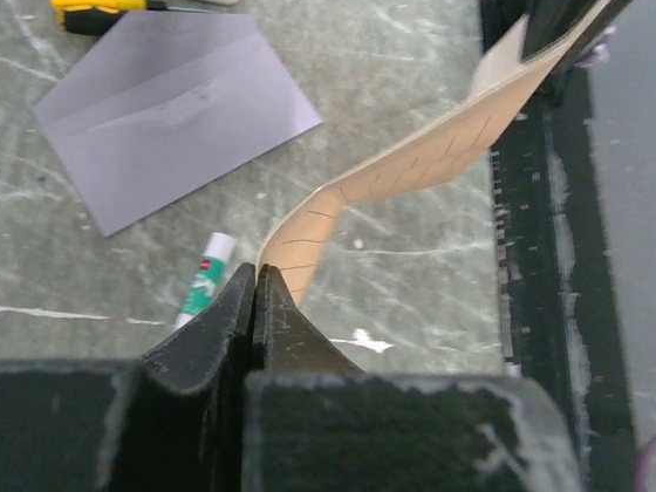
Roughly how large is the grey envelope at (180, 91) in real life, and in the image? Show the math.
Real size ≈ 22.0 cm
Edge pixels: (59, 156), (269, 44)
Size in the image = √((269 − 59)² + (156 − 44)²) = 238 px
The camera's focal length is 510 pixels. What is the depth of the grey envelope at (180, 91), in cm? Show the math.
Depth = focal length × real size ÷ size in the image = 510 × 22.0 ÷ 238 = 47.1 cm
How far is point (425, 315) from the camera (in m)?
0.435
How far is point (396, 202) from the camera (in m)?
0.465
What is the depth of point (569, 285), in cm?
46.8
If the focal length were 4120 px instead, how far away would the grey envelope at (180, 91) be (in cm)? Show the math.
Depth = focal length × real size ÷ size in the image = 4120 × 22.0 ÷ 238 = 380.8 cm
